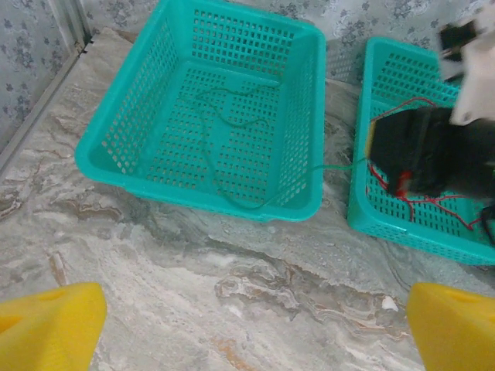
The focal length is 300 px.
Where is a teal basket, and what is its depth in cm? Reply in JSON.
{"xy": [162, 144], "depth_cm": 45.0}
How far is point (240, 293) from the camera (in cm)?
36.8
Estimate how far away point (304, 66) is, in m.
0.495
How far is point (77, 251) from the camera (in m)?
0.361
